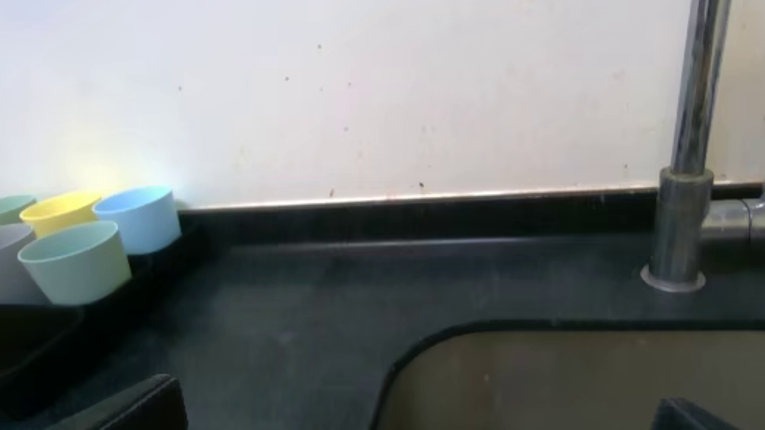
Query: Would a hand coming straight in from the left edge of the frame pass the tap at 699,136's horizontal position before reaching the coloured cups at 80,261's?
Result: no
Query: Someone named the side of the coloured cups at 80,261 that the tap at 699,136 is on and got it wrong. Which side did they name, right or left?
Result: left
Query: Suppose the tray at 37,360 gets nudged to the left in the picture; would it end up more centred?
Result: no
